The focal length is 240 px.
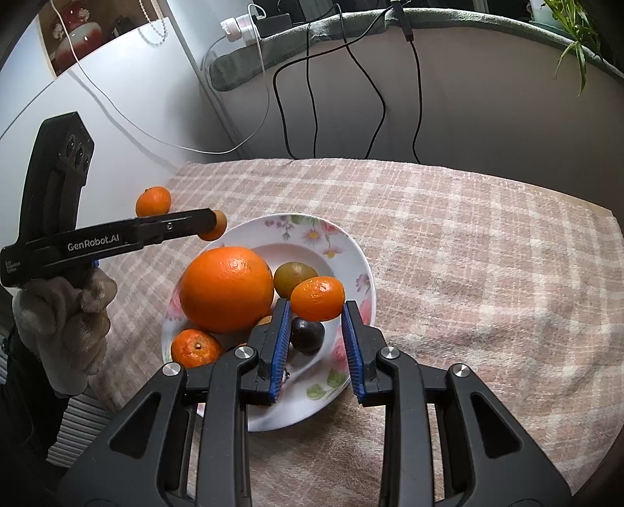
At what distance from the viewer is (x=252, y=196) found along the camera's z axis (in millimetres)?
312

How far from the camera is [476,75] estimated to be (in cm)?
21.3

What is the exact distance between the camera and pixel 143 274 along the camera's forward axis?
28.4 cm

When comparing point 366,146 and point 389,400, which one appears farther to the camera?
point 366,146

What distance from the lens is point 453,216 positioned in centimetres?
19.8

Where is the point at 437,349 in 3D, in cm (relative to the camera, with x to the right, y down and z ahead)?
(8.3, 6.9, 13.5)

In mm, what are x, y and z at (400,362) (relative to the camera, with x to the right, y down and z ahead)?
(29, 39, 71)

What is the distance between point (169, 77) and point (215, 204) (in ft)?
1.273

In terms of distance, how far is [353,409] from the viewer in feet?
0.413

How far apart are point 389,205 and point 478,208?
94 mm

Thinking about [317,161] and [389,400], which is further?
[317,161]

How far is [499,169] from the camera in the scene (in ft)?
0.987

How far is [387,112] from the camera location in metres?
0.345

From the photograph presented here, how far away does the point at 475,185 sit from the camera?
213 millimetres

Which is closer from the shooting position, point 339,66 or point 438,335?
point 438,335

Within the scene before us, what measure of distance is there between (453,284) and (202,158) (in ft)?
1.976

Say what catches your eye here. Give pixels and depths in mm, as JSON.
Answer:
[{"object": "greenish-brown fruit", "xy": [292, 275], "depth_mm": 170}, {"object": "small orange kumquat", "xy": [318, 298], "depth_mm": 115}, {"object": "dark fruit", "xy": [307, 334], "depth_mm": 147}, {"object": "mandarin", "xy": [195, 349], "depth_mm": 133}]

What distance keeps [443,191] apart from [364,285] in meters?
0.150
